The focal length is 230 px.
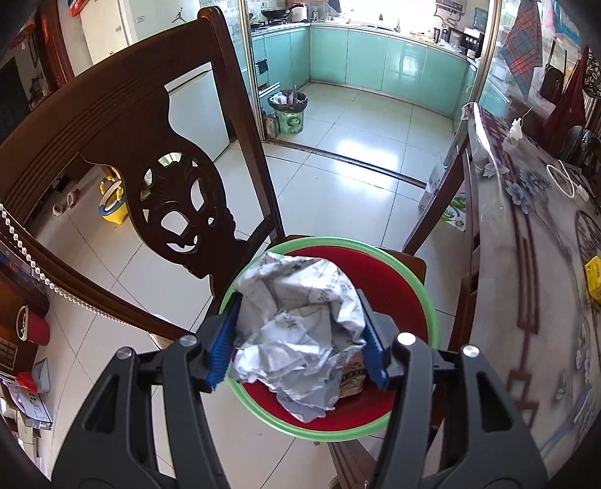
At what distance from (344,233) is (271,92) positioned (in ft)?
4.220

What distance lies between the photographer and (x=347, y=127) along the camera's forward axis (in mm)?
1655

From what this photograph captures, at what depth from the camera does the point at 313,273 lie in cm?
9.3

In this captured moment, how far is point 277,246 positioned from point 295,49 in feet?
7.691

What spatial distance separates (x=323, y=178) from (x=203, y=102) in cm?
88.3

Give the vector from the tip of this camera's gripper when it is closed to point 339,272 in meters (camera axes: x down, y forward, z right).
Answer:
(-0.019, -0.033, 0.017)

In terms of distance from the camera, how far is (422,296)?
0.237 meters

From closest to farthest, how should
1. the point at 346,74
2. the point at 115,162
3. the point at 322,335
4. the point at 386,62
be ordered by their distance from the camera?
the point at 322,335 → the point at 115,162 → the point at 386,62 → the point at 346,74

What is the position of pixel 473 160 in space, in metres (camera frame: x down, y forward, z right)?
(-0.142, 0.325, 0.325)

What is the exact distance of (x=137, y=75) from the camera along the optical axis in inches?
6.82

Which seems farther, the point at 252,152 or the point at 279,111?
the point at 279,111

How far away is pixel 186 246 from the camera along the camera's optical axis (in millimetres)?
342

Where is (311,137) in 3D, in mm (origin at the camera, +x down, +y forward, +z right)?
(-716, 1582, 90)

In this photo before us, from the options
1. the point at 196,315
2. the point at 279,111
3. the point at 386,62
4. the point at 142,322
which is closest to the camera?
the point at 142,322

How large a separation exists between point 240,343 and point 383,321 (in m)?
0.062

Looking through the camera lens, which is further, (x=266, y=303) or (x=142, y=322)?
(x=142, y=322)

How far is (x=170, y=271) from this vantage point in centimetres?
102.7

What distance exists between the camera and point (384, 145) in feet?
4.992

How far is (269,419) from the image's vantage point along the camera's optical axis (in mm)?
176

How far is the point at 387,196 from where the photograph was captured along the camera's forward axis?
4.072 feet

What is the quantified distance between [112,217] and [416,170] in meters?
2.047

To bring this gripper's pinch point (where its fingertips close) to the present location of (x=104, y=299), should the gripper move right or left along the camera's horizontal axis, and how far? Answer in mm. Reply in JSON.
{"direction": "left", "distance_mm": 219}

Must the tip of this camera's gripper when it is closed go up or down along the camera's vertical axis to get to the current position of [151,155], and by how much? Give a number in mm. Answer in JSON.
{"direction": "up", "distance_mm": 138}

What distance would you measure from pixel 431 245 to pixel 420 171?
0.606 metres

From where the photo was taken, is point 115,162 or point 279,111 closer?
point 115,162

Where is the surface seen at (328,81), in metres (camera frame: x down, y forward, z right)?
(-1.783, 2.236, 0.330)

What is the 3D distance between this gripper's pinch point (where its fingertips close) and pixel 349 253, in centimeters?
18.0
